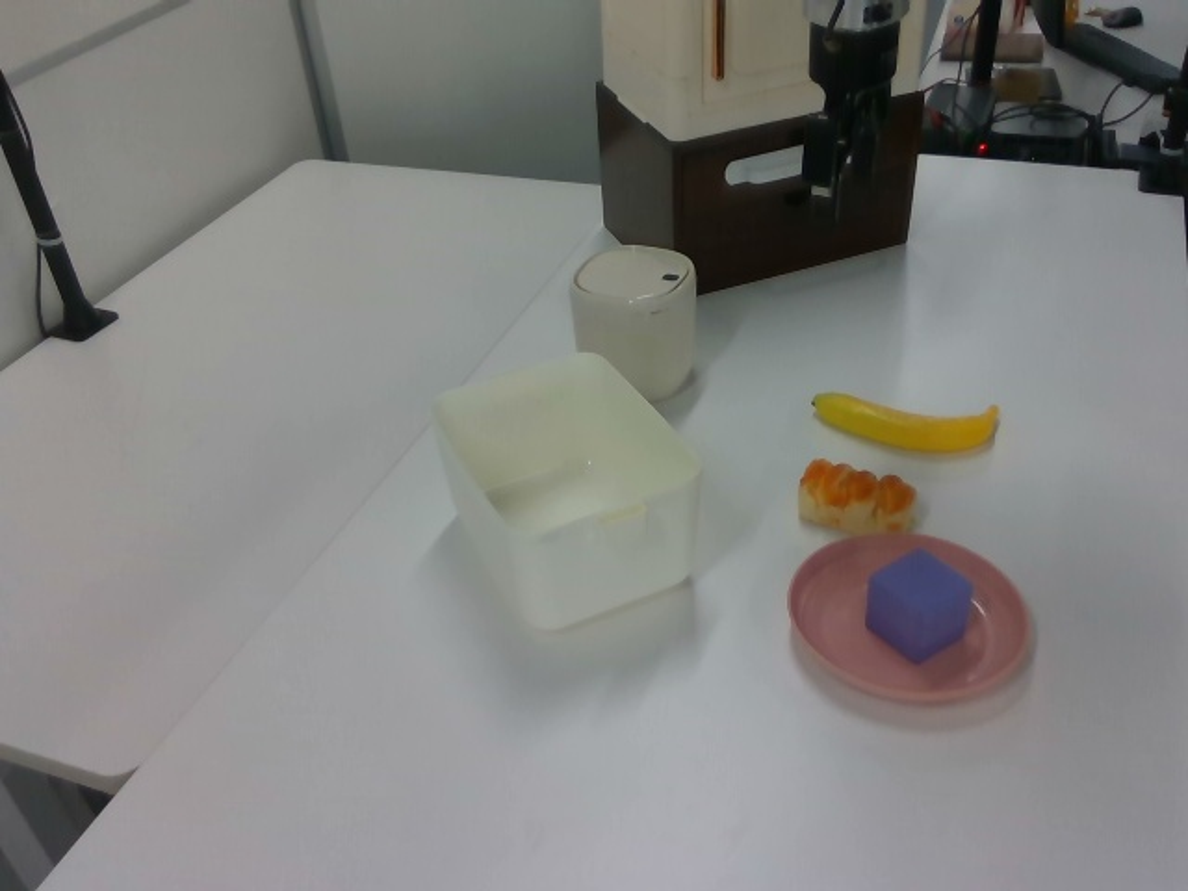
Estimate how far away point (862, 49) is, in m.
0.939
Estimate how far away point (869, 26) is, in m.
0.921
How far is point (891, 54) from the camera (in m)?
0.956
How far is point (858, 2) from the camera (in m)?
0.908
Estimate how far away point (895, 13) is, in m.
0.922
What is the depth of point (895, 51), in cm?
95.8
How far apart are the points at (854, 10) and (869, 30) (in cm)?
3.2
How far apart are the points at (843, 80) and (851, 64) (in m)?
0.016
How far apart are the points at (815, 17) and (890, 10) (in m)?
0.060
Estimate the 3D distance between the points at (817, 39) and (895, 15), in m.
0.066
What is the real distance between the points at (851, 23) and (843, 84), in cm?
5.5
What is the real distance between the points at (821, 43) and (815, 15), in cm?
2.6
